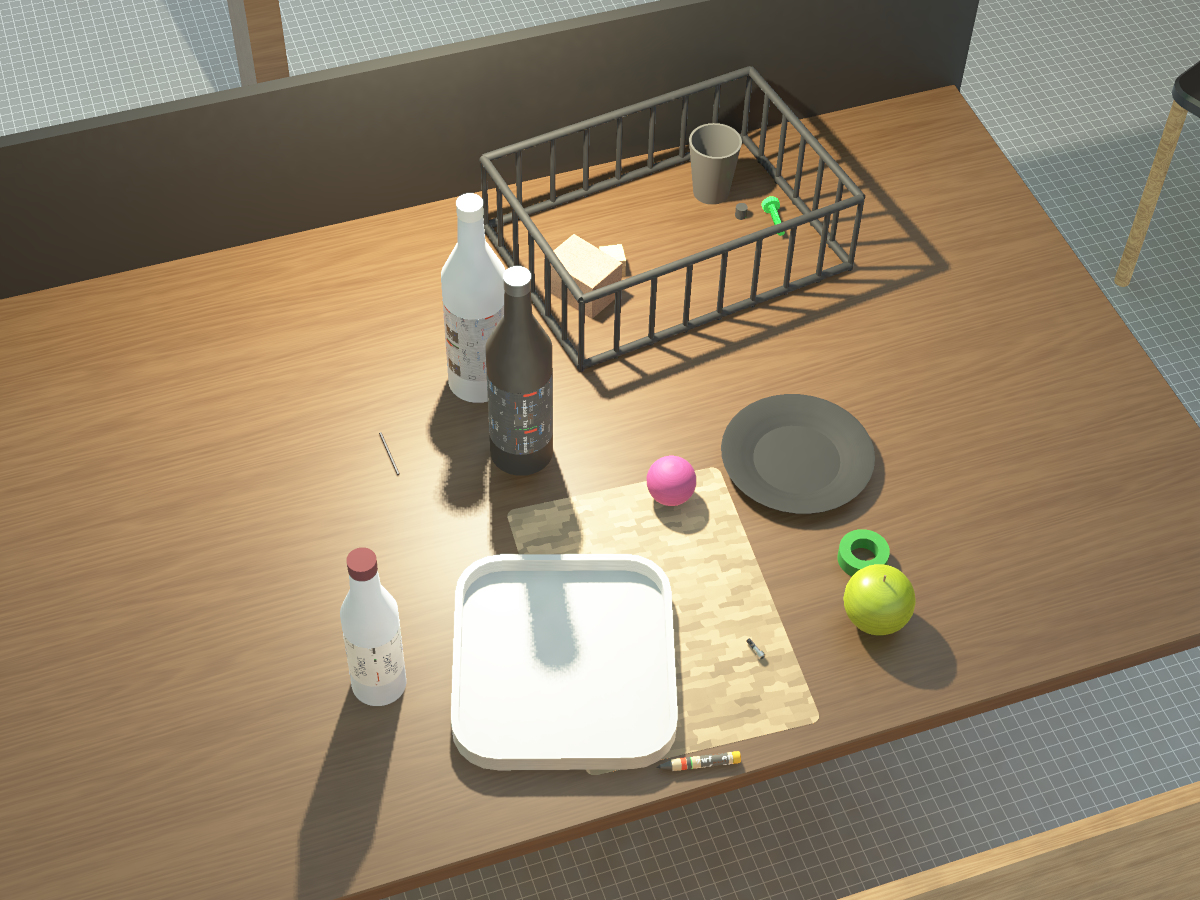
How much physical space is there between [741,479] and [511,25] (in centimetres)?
194.2

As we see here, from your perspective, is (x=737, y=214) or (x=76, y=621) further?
(x=737, y=214)

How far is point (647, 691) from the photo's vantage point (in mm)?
2024

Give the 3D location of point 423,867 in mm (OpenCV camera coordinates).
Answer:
(-180, 427, 1892)

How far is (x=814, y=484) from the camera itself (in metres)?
2.21

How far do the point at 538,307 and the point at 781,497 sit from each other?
1.385 ft

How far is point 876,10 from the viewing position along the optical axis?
2519 millimetres

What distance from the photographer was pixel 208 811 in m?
1.93

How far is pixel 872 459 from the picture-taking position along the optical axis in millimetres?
2217

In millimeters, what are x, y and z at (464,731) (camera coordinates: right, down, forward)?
(-146, 302, 1989)

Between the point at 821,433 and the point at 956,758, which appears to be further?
the point at 956,758

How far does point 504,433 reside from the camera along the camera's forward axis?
2.16 m

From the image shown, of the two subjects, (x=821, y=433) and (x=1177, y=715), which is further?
(x=1177, y=715)

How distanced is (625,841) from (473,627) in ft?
2.44

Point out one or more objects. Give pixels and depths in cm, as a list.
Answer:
- tray [563, 662]: 204.6 cm
- cup [713, 161]: 244.1 cm

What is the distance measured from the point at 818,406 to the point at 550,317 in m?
0.36

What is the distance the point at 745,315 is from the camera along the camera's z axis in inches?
93.93

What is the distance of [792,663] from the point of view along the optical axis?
2053 millimetres
